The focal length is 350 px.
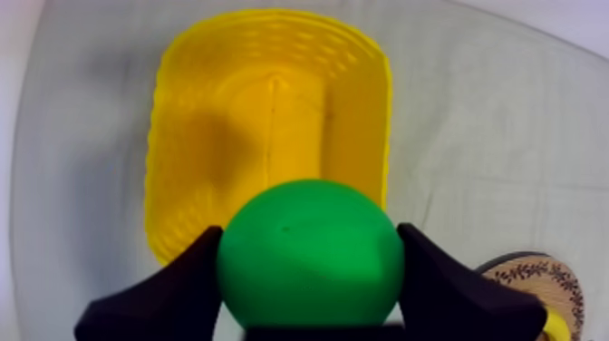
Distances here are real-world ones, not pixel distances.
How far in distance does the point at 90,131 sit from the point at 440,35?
0.443 meters

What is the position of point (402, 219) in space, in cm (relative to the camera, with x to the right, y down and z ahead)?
(11.2, 5.2, 38.5)

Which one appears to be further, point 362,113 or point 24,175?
point 24,175

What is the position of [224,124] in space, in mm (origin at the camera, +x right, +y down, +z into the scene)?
(-83, -51, 360)

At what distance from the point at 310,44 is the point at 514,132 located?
28.8 centimetres

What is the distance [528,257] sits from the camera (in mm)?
381

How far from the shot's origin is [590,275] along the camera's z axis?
399 millimetres

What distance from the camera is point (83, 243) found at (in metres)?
0.362

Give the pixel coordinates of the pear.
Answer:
[311,255]

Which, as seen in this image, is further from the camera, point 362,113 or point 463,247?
point 463,247

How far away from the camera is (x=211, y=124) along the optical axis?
1.152ft

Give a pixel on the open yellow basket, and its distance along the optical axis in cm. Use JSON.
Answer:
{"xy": [272, 128], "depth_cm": 36.8}

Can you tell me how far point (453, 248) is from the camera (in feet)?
1.270

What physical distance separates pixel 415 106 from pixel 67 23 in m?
0.461

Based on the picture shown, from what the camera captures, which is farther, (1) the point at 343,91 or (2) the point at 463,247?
(2) the point at 463,247

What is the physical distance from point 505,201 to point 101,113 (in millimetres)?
509

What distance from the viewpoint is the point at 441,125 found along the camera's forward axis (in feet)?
1.269

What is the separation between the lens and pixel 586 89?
0.401m

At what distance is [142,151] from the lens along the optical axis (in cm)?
36.6
